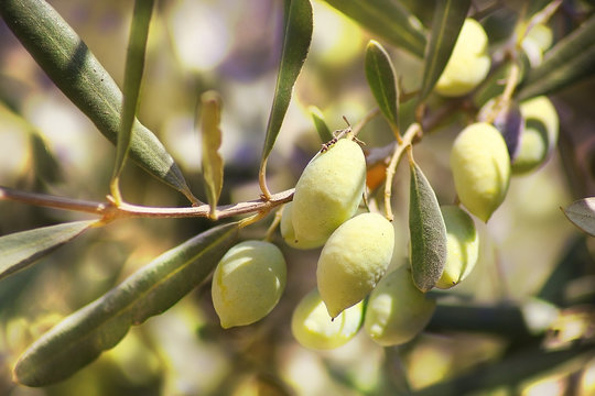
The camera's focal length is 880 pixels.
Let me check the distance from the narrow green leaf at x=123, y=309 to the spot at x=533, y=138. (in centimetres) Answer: It comes to 10.0 cm.
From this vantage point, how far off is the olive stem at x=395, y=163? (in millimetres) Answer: 176 mm from the camera.
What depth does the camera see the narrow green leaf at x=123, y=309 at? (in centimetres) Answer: It's 17.5 cm away.
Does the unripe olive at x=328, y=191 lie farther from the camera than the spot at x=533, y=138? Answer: no
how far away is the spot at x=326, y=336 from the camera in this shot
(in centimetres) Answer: 17.8 cm, roughly.
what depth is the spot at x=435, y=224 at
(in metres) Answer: It's 0.163 m away.
